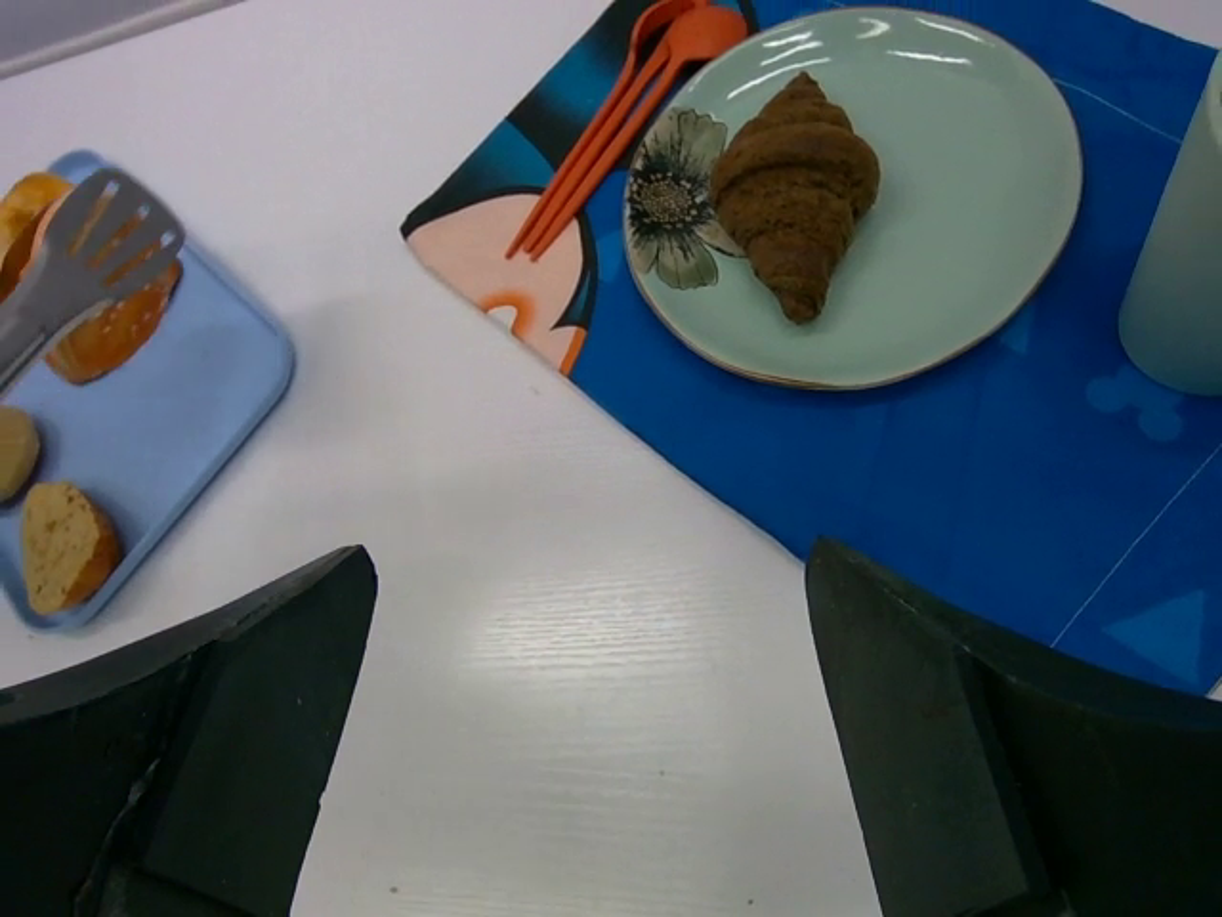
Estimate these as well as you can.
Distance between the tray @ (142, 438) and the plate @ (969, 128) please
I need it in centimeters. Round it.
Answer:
47
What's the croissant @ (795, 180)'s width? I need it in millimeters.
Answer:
64
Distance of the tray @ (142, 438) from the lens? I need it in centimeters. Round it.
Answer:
45
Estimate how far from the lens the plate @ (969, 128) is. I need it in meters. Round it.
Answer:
0.34
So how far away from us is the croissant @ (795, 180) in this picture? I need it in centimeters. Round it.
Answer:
31
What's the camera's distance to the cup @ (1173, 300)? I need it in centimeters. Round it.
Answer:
25
